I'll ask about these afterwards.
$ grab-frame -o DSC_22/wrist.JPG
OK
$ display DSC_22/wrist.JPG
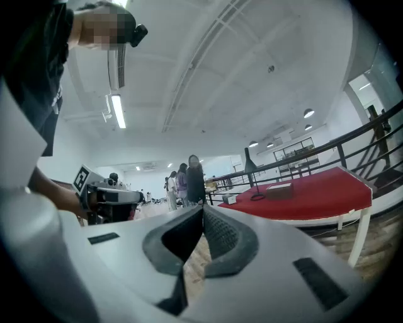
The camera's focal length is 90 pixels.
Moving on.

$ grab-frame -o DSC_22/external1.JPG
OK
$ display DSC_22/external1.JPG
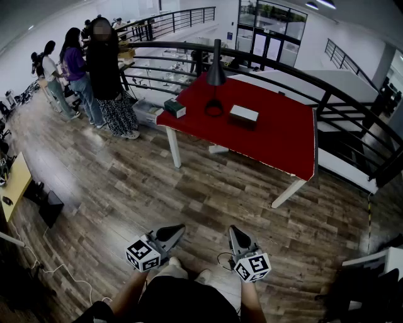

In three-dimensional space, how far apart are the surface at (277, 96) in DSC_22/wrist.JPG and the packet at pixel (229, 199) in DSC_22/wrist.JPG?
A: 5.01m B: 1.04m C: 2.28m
A: 5.01m

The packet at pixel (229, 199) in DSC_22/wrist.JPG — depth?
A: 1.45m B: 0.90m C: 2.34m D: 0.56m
B: 0.90m

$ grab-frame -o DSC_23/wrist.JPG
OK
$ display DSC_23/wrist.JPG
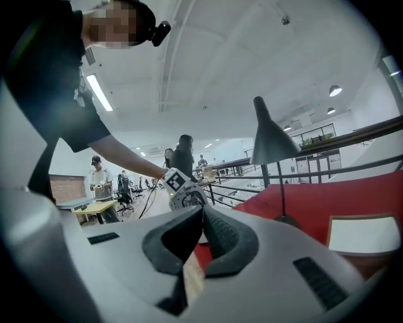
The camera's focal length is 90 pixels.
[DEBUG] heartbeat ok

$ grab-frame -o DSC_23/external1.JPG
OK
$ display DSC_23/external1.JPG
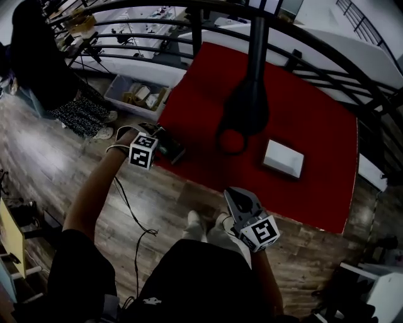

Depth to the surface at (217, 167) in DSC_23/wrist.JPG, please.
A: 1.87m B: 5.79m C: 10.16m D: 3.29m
A: 1.87m

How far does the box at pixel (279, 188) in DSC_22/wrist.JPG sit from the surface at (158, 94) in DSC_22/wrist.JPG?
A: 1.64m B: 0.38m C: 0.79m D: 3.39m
D: 3.39m

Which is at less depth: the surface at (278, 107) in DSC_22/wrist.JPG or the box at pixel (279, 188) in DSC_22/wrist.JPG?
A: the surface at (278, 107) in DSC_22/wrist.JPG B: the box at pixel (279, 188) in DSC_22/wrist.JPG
B: the box at pixel (279, 188) in DSC_22/wrist.JPG

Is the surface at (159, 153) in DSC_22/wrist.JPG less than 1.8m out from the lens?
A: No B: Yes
A: No

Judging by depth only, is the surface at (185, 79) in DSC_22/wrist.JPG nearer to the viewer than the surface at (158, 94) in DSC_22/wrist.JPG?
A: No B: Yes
B: Yes

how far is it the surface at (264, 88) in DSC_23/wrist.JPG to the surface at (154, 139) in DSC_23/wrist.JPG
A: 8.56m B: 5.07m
B: 5.07m

